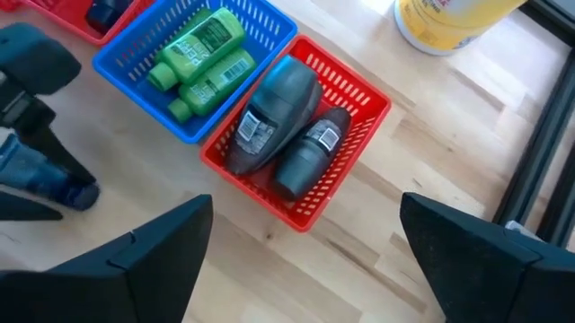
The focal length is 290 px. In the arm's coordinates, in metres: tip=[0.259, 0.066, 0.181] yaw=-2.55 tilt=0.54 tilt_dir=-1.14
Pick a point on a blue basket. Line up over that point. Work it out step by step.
Blue basket: pixel (135, 76)
Going straight down, the gripper lands at: (283, 211)
Error right in the image ≈ -0.145 m
Error up in the image ≈ 0.131 m
Image right, in the arm's axes = (cos(yaw), sin(yaw)) = (cos(-2.55), sin(-2.55)) = (-0.830, -0.558)
Image up, in the arm's axes = (-sin(yaw), cos(yaw)) = (0.558, -0.830)
Move = error right · image right + error up · image up = -0.145 · (-0.830, -0.558) + 0.131 · (0.558, -0.830) = (0.193, -0.028) m
Target = tip + move = (0.259, 0.066) + (0.193, -0.028) = (0.452, 0.038) m
Distance to move = √(0.193² + (-0.028)²) = 0.195 m
Lined up before moving (within 0.02 m)? 0.195 ≥ 0.02, so no
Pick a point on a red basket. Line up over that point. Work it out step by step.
Red basket: pixel (365, 99)
Going straight down, the gripper lands at: (283, 211)
Error right in the image ≈ 0.084 m
Error up in the image ≈ 0.111 m
Image right, in the arm's axes = (cos(yaw), sin(yaw)) = (cos(-2.55), sin(-2.55)) = (-0.830, -0.558)
Image up, in the arm's axes = (-sin(yaw), cos(yaw)) = (0.558, -0.830)
Move = error right · image right + error up · image up = 0.084 · (-0.830, -0.558) + 0.111 · (0.558, -0.830) = (-0.008, -0.139) m
Target = tip + move = (0.259, 0.066) + (-0.008, -0.139) = (0.251, -0.073) m
Distance to move = √((-0.008)² + (-0.139)²) = 0.139 m
Lined up before moving (within 0.02 m)? 0.139 ≥ 0.02, so no
